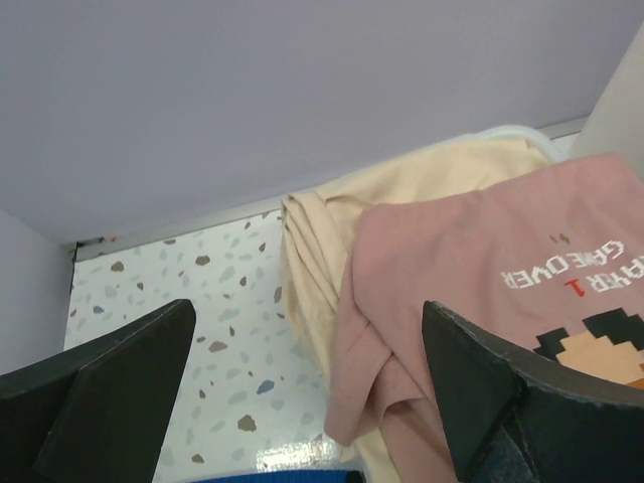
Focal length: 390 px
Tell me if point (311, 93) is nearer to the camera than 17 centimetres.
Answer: No
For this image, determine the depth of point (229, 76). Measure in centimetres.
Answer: 37.9
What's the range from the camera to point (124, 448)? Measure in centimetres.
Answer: 9.7
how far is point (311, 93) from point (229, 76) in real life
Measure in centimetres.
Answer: 8.5
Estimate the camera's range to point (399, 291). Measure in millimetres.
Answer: 250
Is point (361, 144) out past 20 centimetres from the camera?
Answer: Yes
